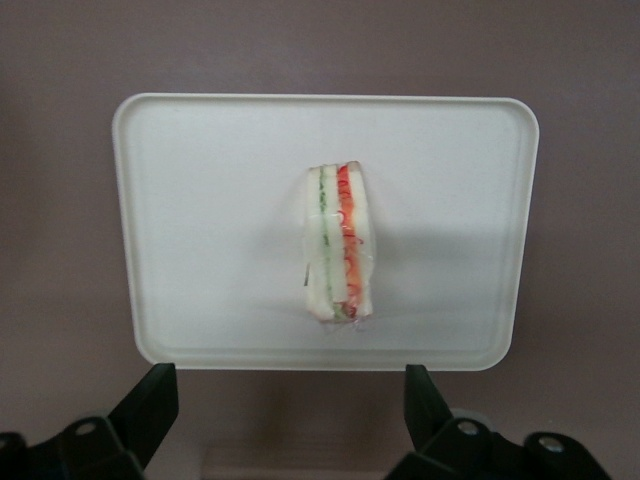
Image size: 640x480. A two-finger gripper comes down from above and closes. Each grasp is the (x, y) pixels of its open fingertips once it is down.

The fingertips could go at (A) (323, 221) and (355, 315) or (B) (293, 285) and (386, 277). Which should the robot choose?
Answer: B

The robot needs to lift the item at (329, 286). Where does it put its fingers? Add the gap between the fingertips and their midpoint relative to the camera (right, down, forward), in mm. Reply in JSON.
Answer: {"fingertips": [[287, 270], [392, 265]], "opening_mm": 84, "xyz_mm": [14, 18, 311]}

